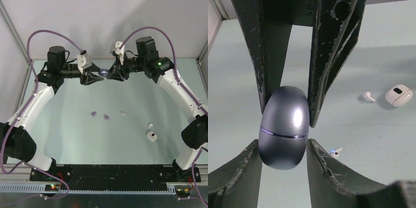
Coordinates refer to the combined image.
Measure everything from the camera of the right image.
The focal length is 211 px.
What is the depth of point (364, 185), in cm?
7.3
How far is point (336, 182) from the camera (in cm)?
7.5
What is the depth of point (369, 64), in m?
0.548
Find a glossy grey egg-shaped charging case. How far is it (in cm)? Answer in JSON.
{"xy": [283, 124], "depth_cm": 11.8}
